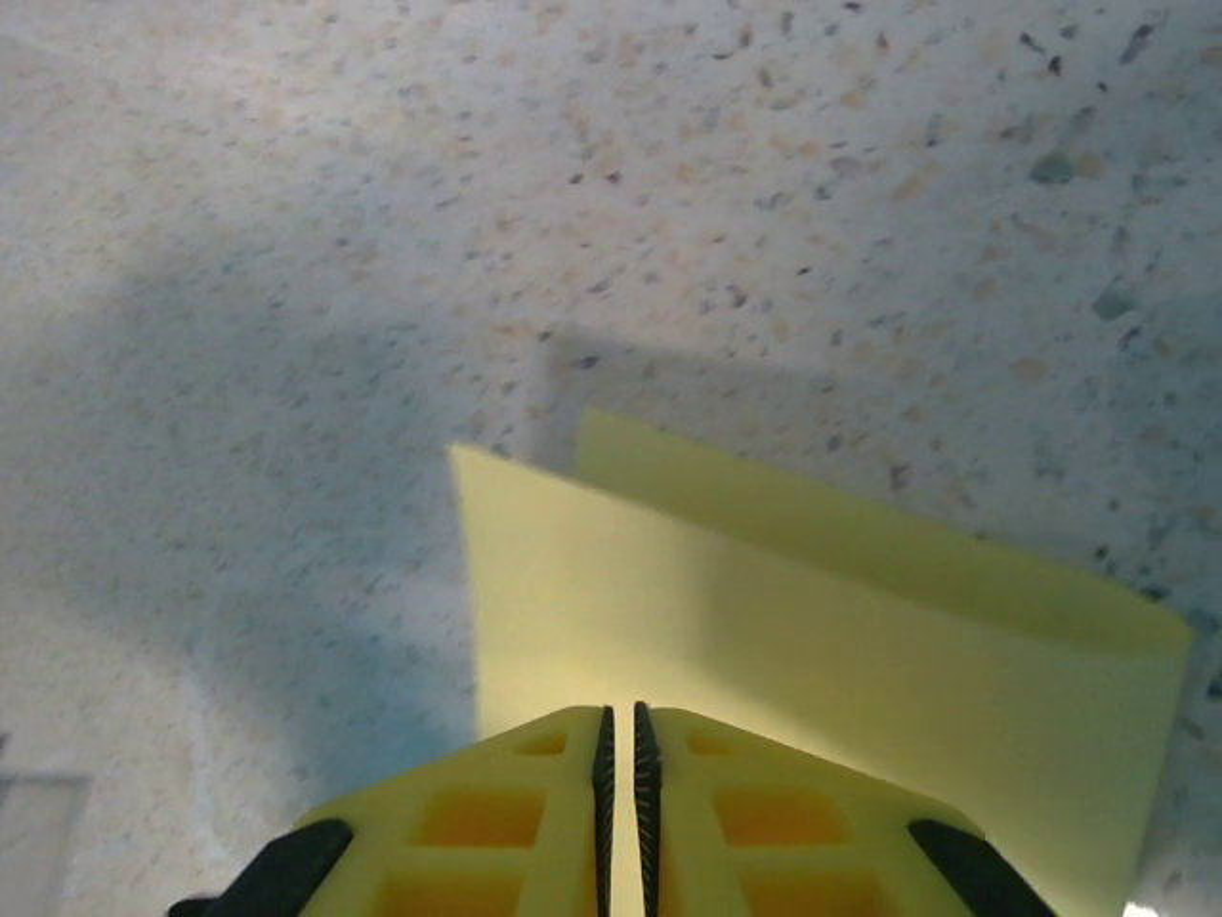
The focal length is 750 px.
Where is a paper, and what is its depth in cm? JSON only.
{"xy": [990, 679], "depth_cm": 9.3}
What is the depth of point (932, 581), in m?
0.10
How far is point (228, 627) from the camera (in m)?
0.23
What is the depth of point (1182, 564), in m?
0.08
